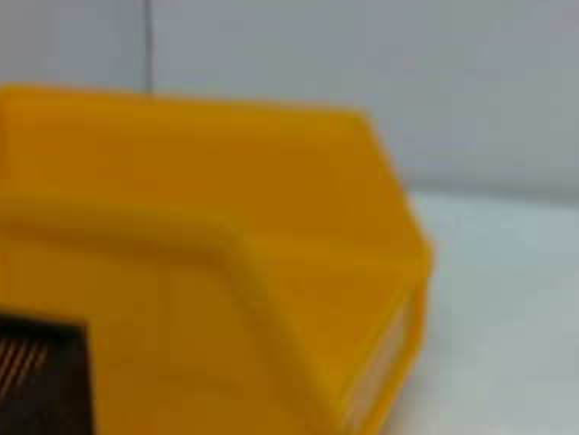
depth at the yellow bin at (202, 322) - 29.7 centimetres
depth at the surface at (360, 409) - 32.5 centimetres
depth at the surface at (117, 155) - 43.4 centimetres
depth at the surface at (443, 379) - 43.6 centimetres
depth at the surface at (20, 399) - 20.6 centimetres
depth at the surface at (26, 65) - 58.1 centimetres
